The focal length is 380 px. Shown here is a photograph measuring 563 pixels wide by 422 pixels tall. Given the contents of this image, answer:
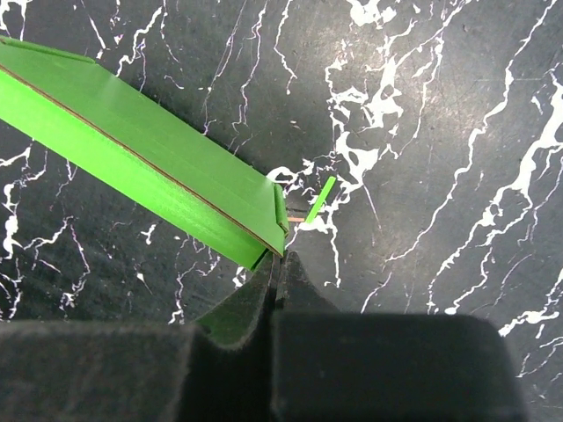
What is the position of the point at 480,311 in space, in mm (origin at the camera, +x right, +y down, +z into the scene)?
(137, 69, 253)

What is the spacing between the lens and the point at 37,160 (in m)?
0.26

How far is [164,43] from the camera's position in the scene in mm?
229

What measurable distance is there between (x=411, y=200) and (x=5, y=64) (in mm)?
207

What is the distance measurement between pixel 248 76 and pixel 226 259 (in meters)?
0.12

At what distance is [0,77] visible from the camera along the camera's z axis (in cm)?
12.8

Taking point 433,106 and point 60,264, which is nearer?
point 433,106

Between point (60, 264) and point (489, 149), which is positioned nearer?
point (489, 149)

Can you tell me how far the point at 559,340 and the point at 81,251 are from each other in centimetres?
34.2

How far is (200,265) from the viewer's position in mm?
269

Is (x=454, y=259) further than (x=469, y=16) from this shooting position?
Yes

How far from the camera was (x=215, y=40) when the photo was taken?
0.23 metres

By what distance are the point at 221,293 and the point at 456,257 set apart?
0.16 metres

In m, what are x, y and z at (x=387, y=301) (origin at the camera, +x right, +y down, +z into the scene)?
(0.074, 0.063, 0.260)

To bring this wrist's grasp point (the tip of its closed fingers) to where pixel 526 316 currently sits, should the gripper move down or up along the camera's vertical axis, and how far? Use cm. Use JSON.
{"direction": "down", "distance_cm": 5.4}

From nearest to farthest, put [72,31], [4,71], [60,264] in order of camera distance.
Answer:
[4,71] → [72,31] → [60,264]

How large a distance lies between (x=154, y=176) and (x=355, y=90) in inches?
5.25

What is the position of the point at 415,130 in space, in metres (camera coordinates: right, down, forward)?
(0.081, -0.048, 0.225)

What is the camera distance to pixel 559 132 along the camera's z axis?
215mm

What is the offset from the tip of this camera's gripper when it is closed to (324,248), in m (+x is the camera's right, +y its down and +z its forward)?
(0.029, 0.006, 0.105)

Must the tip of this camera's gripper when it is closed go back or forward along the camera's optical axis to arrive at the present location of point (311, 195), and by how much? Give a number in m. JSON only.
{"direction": "forward", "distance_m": 0.095}

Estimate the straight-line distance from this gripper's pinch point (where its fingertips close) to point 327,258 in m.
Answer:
0.11

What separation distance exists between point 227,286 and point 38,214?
0.463ft

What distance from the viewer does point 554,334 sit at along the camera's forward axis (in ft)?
0.82

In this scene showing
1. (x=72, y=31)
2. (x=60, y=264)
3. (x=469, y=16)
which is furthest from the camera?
(x=60, y=264)

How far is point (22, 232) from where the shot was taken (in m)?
0.28

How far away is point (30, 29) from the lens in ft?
0.78
